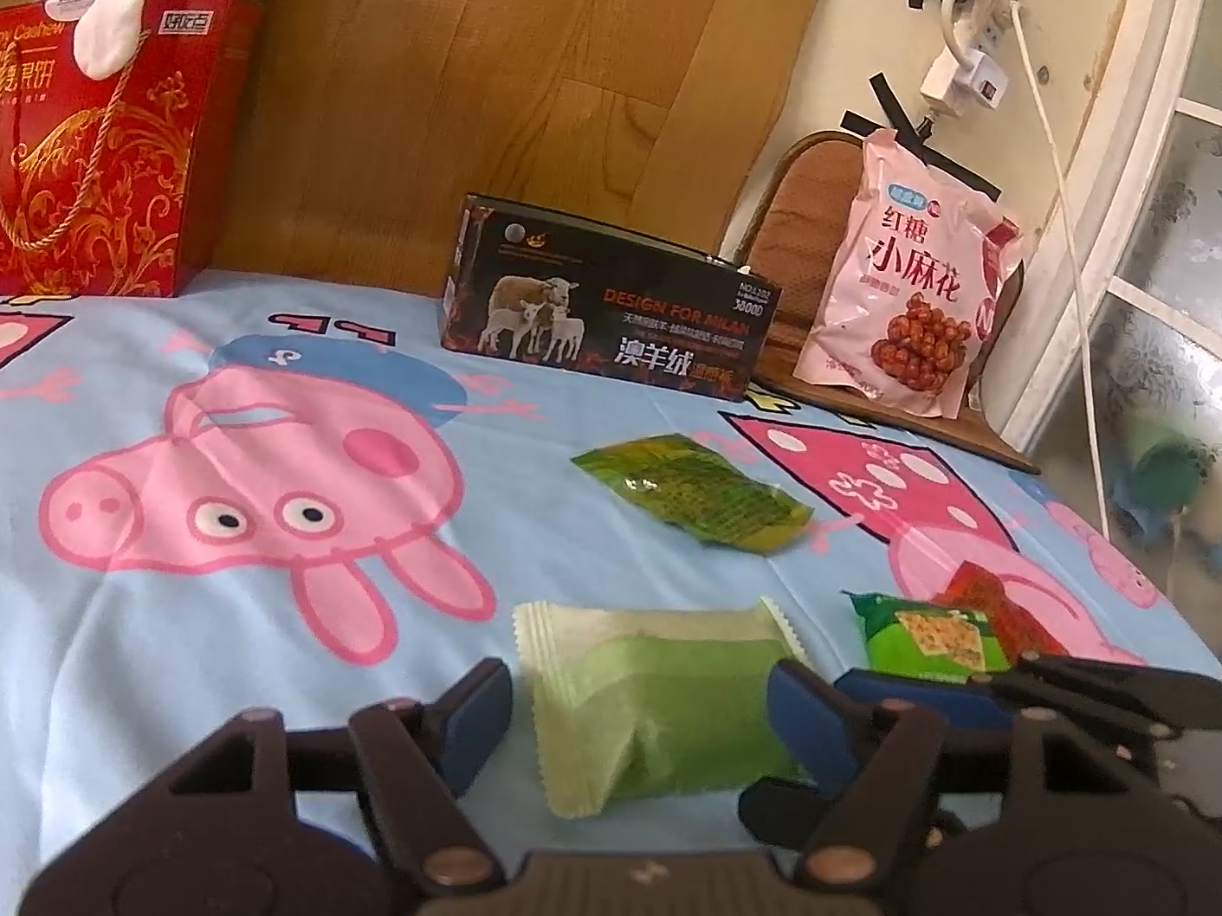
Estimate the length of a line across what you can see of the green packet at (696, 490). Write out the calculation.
Real span ≈ 9.0 cm
Edges: (615, 444), (788, 543)
Span in the image = sqrt((788 - 615)^2 + (543 - 444)^2) = 199 px
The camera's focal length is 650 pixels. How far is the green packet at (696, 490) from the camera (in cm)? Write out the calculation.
Distance from the camera = focal length * real span / span in the image = 650 * 9.0 / 199 = 29.4 cm
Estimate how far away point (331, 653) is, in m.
0.148
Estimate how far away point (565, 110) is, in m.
0.414
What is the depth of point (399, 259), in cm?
43.7
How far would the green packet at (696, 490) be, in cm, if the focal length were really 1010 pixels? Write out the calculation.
Distance from the camera = focal length * real span / span in the image = 1010 * 9.0 / 199 = 45.7 cm
